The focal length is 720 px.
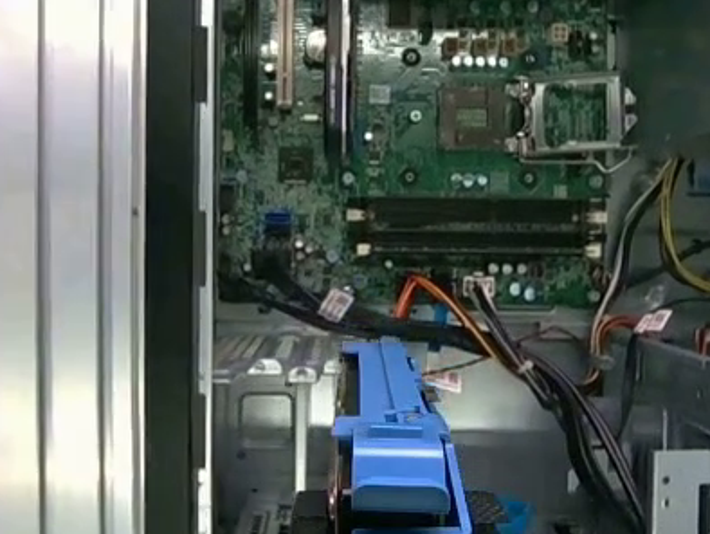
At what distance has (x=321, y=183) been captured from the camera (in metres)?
0.45

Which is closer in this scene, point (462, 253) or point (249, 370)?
point (249, 370)

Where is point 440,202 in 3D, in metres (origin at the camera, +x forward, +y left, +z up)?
(0.443, -0.053, 0.040)

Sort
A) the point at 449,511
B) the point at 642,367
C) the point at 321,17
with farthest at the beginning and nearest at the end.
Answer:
the point at 321,17, the point at 642,367, the point at 449,511

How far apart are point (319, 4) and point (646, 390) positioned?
0.961ft

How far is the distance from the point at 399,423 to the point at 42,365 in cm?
38.1

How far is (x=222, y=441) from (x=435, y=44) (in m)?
0.29

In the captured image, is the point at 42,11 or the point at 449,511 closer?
the point at 449,511

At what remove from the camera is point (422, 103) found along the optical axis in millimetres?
446

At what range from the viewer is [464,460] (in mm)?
476

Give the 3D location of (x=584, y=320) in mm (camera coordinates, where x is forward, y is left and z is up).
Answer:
(462, -147, -34)

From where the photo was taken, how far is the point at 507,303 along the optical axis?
451mm

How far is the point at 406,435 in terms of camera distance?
146mm

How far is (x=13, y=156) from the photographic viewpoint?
1.507 feet

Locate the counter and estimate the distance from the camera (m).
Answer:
(6, 168), 0.459 m

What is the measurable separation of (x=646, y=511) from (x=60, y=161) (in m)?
0.39

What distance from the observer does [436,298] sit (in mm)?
419

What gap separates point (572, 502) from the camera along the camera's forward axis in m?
0.48
